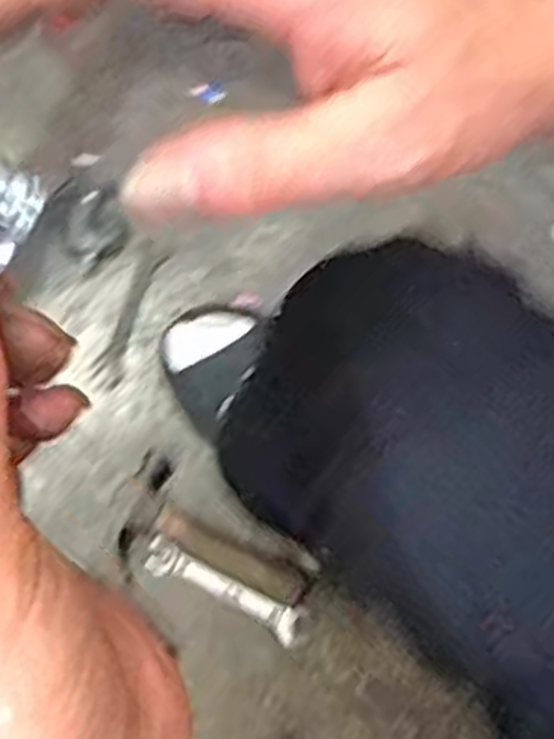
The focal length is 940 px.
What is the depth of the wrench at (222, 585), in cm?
78.9
